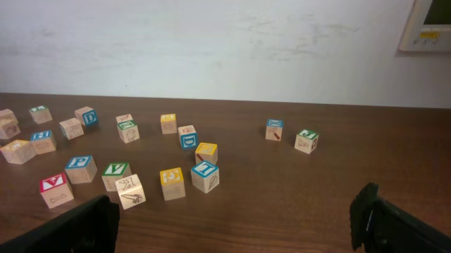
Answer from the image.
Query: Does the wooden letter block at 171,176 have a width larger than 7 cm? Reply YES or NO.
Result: NO
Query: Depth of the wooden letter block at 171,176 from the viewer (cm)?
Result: 32.9 cm
